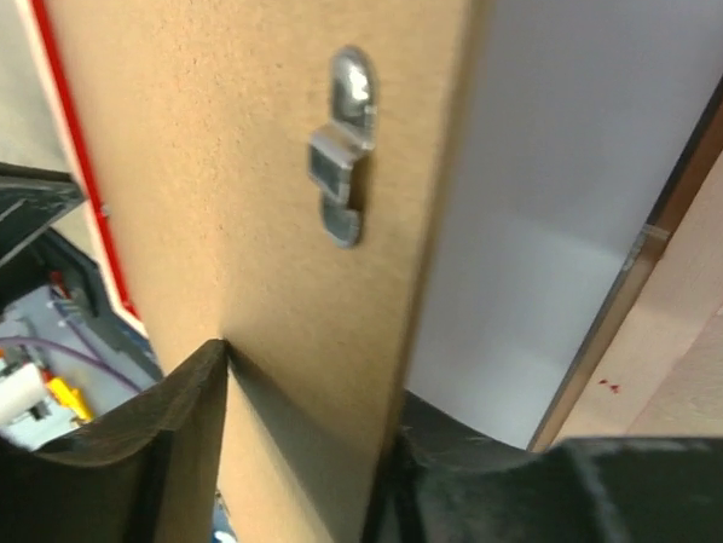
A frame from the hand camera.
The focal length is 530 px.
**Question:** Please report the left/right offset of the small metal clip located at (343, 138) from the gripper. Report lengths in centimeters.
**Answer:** 0.9 to the right

